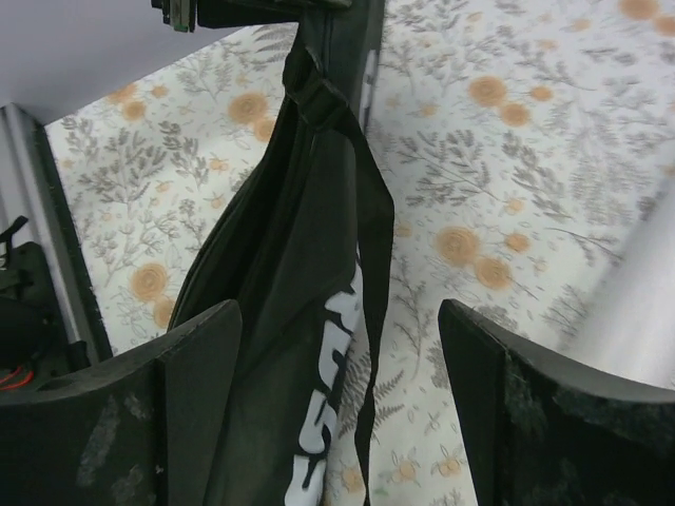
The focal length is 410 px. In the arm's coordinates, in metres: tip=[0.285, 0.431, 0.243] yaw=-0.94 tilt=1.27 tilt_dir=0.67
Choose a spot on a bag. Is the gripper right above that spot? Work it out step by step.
Bag: at (299, 247)
Where the gripper would land: (373, 381)
Gap right in the picture ≈ -0.030 m
Gap up in the picture ≈ 0.055 m
Picture right, in the arm's axes = (cos(yaw), sin(yaw)) = (cos(-0.94), sin(-0.94)) = (0.590, -0.808)
Picture up, in the arm's axes = (-sin(yaw), cos(yaw)) = (0.808, 0.590)
Move = gap right × picture right + gap up × picture up = -0.030 × (0.590, -0.808) + 0.055 × (0.808, 0.590) = (0.027, 0.057) m
Goal = tip + move = (0.285, 0.431) + (0.027, 0.057) = (0.312, 0.488) m
Length of the move = √(0.027² + 0.057²) = 0.063 m
Lined up (within 0.02 m)? 0.063 ≥ 0.02, so no
